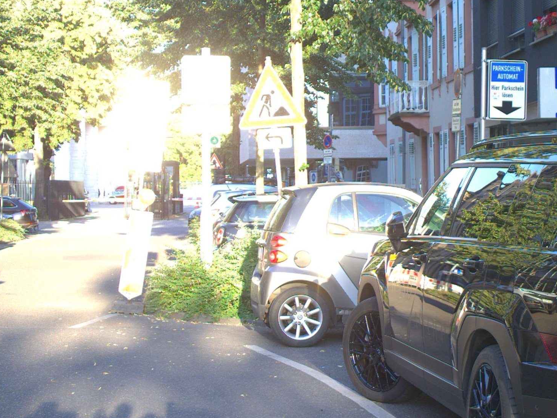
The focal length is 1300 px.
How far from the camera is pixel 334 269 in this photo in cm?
1217

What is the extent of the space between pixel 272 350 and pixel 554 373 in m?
6.69

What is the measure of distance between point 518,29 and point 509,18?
1435mm

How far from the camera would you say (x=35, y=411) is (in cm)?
870

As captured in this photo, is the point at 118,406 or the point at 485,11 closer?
the point at 118,406

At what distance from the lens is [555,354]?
5444 mm

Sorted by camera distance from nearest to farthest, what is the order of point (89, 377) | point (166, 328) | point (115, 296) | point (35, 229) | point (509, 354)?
point (509, 354) → point (89, 377) → point (166, 328) → point (115, 296) → point (35, 229)

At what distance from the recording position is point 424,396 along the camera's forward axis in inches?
338

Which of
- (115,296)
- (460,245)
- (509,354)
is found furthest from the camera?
(115,296)

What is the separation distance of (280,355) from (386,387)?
3.11m

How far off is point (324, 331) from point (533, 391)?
6622 millimetres

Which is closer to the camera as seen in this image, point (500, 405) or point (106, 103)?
point (500, 405)

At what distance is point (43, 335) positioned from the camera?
13.4m

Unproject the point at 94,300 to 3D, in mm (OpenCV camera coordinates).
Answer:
(-2516, 1251, 17883)

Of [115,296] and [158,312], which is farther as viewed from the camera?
[115,296]

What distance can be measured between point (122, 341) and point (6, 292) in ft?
23.2

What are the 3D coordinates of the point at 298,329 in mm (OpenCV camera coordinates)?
(188, 1115, 12152)

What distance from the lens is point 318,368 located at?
1082 centimetres

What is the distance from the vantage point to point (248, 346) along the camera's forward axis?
1246 centimetres

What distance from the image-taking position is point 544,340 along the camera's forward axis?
5.58 meters

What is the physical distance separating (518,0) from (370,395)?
1998 cm

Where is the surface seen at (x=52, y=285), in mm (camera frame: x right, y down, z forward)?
(-3669, 1224, 21185)

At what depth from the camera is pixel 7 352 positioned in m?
11.8
